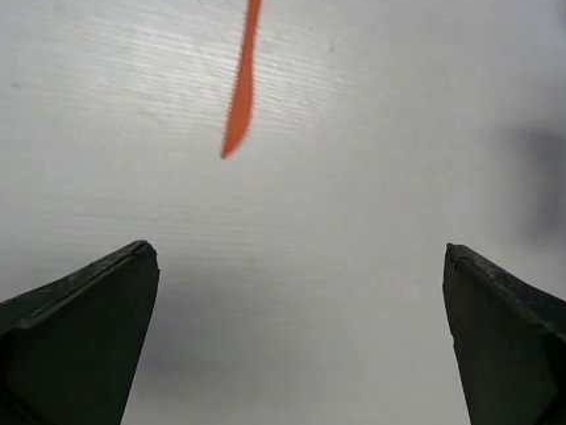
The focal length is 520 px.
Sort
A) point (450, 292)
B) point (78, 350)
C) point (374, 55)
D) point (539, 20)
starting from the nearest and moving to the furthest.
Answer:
point (78, 350) → point (450, 292) → point (374, 55) → point (539, 20)

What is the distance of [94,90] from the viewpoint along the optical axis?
30.8 centimetres

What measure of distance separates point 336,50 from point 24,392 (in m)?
0.295

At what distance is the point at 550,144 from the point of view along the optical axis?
383 millimetres

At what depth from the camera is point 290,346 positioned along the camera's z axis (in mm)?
353

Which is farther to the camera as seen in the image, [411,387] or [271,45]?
[411,387]

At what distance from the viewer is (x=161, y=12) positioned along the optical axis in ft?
1.021

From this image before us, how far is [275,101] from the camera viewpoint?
332 mm

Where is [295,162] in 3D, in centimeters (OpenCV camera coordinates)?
(0.9, -3.3, 34.0)

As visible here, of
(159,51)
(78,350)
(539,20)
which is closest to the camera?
(78,350)

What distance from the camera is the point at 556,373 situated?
75 mm

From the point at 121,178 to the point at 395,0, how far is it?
21.4 centimetres

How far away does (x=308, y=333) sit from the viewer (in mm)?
355

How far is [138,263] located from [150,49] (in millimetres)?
211

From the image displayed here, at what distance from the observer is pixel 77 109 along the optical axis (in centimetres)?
30.7

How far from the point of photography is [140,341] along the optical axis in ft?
0.465

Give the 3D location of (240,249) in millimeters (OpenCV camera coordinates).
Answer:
(-27, 24, 338)

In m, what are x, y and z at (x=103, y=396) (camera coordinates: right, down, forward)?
(-0.039, 0.041, 0.117)

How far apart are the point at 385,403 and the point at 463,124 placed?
0.210m

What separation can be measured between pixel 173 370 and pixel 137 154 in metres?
0.138

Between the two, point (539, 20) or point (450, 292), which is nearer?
point (450, 292)

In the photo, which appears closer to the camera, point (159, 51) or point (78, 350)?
point (78, 350)

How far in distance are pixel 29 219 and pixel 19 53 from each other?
95mm
